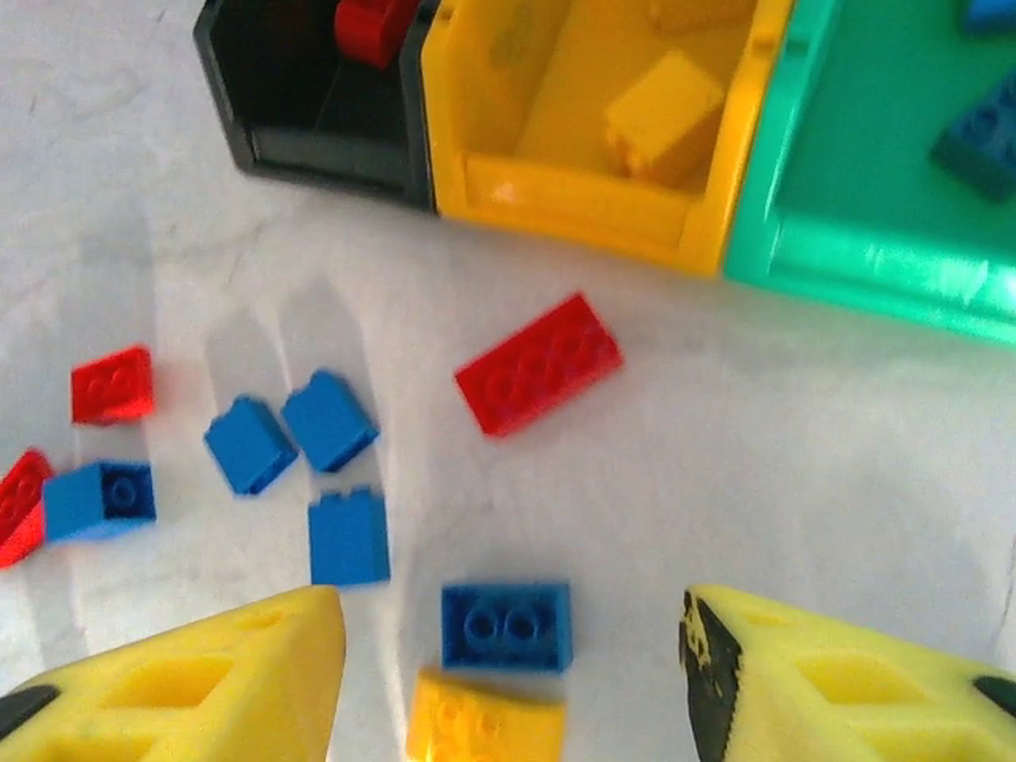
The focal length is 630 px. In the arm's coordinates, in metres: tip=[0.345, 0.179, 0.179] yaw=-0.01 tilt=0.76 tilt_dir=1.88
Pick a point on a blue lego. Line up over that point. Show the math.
Blue lego: at (508, 626)
Going straight down, the gripper lands at: (628, 570)
Error right in the image ~ -0.044 m
Error up in the image ~ -0.019 m
Image right, in the arm's axes = (cos(yaw), sin(yaw)) = (cos(-0.01), sin(-0.01)) = (1.000, -0.010)
Image up, in the arm's axes = (-sin(yaw), cos(yaw)) = (0.010, 1.000)
Move = error right * image right + error up * image up = -0.044 * (1.000, -0.010) + (-0.019) * (0.010, 1.000) = (-0.044, -0.019) m
Goal = tip + move = (0.345, 0.179) + (-0.044, -0.019) = (0.301, 0.160) m
Distance to move = sqrt((-0.044)**2 + (-0.019)**2) = 0.048 m
Lined up before moving (within 0.02 m)? 0.048 >= 0.02, so no
